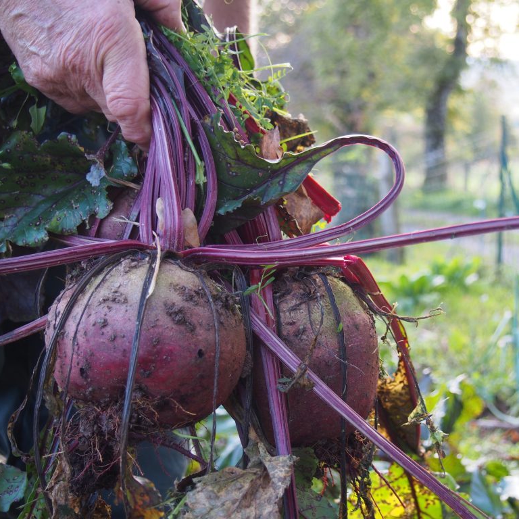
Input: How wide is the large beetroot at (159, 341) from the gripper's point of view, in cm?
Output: about 12.0 cm
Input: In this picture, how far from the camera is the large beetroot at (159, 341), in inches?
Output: about 18.9 in
